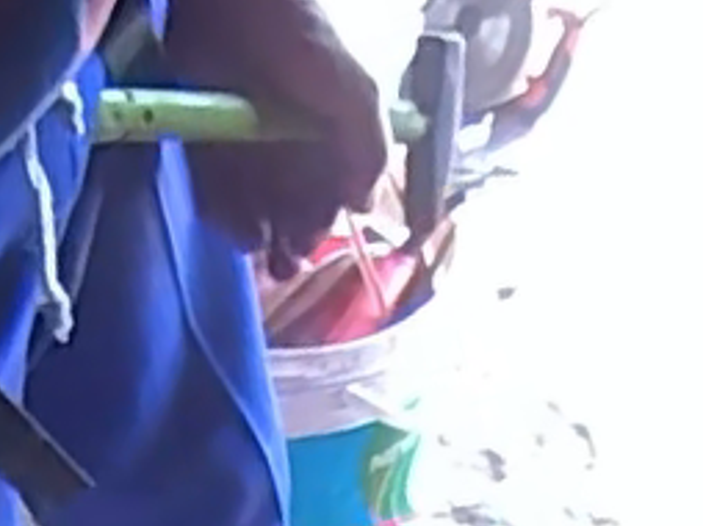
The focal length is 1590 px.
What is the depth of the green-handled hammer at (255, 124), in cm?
69.7
